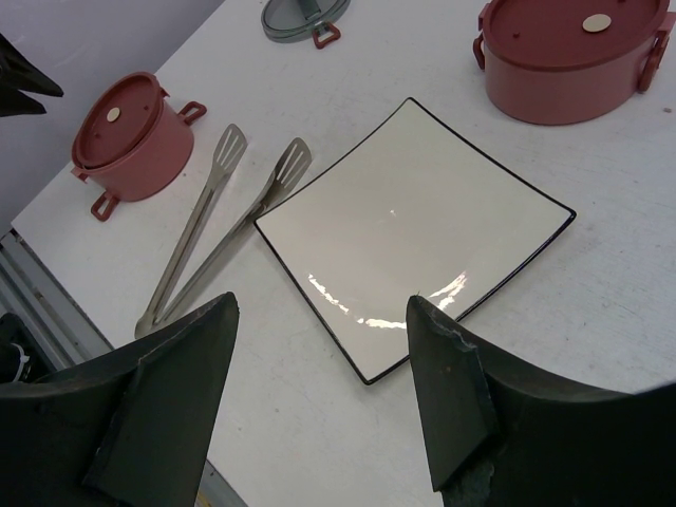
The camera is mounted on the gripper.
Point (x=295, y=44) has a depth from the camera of 60.2 cm.
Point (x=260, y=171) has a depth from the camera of 50.2 cm.
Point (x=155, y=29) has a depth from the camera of 72.1 cm.
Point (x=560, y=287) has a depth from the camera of 32.4 cm.
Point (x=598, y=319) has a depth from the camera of 30.5 cm.
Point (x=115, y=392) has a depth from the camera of 7.0 cm.
